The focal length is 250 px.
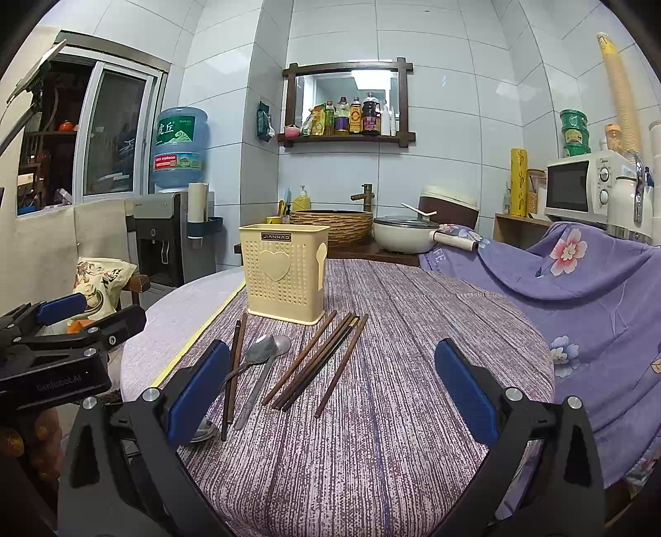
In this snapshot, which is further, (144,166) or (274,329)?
(144,166)

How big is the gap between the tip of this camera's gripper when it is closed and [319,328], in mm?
277

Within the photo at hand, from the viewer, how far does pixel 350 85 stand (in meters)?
1.223

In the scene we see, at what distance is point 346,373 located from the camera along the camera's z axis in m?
0.290

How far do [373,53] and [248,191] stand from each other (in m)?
1.132

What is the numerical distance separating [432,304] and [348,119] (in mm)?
1128

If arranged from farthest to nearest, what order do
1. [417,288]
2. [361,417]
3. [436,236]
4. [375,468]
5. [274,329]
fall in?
[436,236]
[417,288]
[274,329]
[361,417]
[375,468]

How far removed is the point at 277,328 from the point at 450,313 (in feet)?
1.051

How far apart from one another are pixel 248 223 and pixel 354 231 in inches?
20.88

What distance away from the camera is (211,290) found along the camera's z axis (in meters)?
0.538

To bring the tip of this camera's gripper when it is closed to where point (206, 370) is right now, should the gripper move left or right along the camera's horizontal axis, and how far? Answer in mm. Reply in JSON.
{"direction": "left", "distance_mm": 47}

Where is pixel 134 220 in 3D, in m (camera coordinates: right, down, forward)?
(-0.941, -0.223, 0.943)

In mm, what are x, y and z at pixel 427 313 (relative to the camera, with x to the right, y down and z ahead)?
(183, 89, 450)

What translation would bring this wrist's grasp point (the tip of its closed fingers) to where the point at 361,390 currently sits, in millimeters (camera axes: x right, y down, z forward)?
(34, 101, 130)

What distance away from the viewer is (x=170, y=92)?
97.7 centimetres

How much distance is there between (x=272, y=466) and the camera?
156 mm

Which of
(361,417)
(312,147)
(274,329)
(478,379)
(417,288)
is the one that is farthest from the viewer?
(312,147)

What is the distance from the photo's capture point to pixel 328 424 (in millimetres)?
208

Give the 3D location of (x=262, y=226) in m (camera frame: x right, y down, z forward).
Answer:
(-0.126, -0.075, 0.457)

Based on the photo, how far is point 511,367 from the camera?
26.6cm

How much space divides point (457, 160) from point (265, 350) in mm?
1368

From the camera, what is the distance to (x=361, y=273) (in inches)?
27.60

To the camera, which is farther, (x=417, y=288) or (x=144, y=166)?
(x=144, y=166)

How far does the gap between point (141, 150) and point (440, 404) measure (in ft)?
4.937

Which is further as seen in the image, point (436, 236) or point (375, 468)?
point (436, 236)

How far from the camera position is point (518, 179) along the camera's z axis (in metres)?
0.966

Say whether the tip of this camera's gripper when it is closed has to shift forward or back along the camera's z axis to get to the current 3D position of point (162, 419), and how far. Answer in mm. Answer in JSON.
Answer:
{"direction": "back", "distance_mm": 75}
